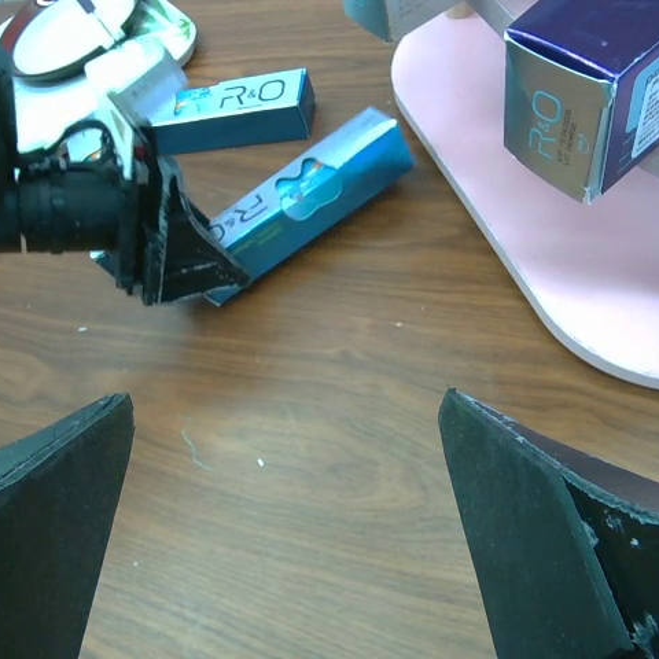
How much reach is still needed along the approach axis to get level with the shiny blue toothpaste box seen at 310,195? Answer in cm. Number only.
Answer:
25.2
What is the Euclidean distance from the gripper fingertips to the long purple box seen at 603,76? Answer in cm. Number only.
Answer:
12.4
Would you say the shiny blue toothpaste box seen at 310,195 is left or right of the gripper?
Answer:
right
